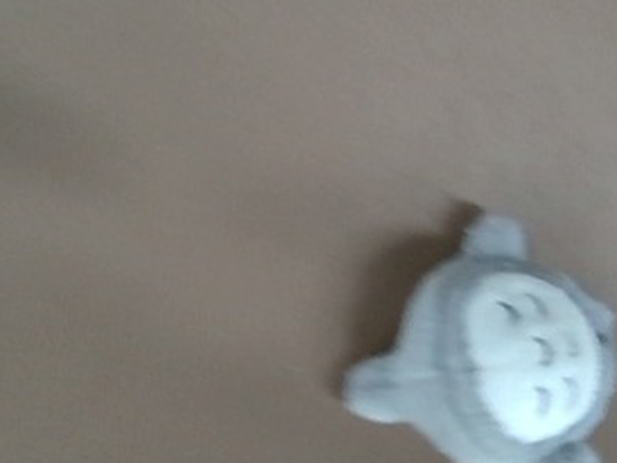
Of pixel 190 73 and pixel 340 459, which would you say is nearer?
pixel 190 73

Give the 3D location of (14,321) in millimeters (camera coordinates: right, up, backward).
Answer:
(-112, -35, -351)

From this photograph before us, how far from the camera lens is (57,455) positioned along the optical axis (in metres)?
0.369

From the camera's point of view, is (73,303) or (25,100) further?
(73,303)

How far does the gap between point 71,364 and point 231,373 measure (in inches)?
2.50

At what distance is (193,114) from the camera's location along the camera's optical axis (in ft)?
1.119

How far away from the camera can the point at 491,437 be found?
323 millimetres

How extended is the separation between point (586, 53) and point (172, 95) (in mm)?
170

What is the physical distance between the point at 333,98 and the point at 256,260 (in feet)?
0.238

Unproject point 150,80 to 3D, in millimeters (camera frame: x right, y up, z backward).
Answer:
(-58, 57, -335)

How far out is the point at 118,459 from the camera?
37.4 cm

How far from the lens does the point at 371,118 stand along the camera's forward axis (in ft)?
1.157

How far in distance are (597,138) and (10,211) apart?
240 millimetres

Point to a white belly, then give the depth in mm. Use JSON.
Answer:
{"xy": [498, 364], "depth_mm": 312}

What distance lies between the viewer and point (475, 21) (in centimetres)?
34.8

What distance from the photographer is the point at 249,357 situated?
37.1 centimetres

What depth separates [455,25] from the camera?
0.348m
